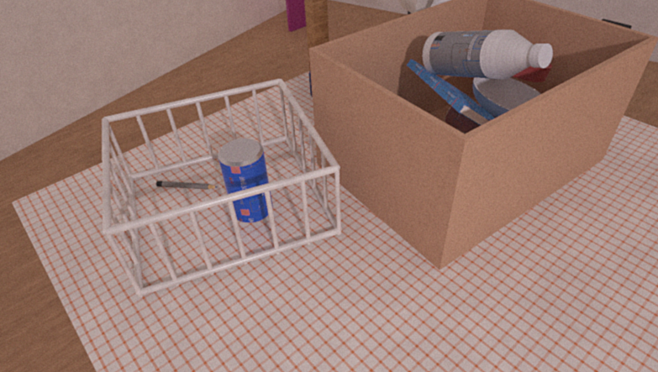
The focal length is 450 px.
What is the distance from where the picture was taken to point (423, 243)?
629 millimetres

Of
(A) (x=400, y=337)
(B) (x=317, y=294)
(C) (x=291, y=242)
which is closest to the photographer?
(A) (x=400, y=337)

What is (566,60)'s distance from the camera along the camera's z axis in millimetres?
762

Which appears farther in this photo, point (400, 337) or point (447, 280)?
point (447, 280)

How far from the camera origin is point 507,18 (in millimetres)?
821

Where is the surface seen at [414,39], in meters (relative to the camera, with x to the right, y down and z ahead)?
(0.148, -0.254, 0.778)

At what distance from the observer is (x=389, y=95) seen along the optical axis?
555 mm

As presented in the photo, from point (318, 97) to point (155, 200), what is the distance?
327 millimetres

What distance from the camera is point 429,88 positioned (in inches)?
34.43

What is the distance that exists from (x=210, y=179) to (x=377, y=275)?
35.2 cm

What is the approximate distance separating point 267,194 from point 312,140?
0.476 feet

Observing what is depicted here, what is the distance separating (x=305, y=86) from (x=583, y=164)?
0.58 meters

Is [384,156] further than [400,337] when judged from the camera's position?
Yes

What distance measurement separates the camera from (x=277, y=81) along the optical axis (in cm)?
78.2

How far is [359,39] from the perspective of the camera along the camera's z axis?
0.70 m

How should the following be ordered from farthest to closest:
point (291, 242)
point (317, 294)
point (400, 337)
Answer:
point (291, 242), point (317, 294), point (400, 337)

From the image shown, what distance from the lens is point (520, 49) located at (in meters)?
0.59

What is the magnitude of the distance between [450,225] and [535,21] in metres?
0.44

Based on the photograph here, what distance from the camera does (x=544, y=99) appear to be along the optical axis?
0.54 metres

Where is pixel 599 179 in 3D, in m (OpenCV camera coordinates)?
(0.450, -0.011, 0.753)

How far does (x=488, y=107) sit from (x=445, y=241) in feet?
0.87

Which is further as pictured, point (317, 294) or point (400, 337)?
point (317, 294)

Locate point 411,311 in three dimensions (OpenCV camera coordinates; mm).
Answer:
(105, 161, 576)
